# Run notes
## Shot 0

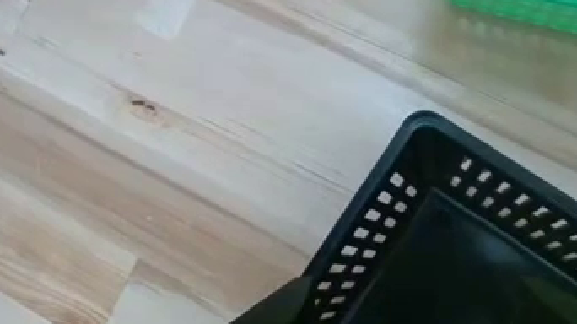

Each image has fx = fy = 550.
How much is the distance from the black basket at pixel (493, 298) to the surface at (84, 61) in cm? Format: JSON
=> {"answer_cm": 19.9}
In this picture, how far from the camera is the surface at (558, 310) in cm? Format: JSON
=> {"answer_cm": 8.0}
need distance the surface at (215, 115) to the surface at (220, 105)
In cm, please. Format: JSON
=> {"answer_cm": 0.5}
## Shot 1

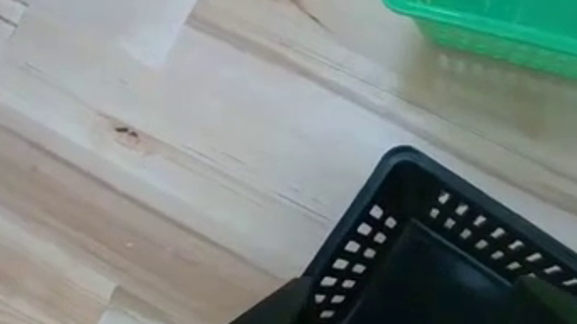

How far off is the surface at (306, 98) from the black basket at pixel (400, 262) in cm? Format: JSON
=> {"answer_cm": 7.8}
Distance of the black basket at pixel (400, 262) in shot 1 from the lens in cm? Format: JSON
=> {"answer_cm": 21.1}
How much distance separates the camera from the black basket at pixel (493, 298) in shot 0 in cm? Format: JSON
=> {"answer_cm": 19.7}
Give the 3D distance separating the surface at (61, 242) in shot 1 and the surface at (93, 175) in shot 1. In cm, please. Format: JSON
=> {"answer_cm": 3.2}
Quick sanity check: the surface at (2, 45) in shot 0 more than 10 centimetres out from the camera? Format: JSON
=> {"answer": true}
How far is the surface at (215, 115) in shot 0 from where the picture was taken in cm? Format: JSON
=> {"answer_cm": 23.8}
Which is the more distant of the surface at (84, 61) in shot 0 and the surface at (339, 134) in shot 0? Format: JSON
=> {"answer": "surface at (84, 61) in shot 0"}
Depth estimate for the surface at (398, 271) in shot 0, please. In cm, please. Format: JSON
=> {"answer_cm": 20.8}
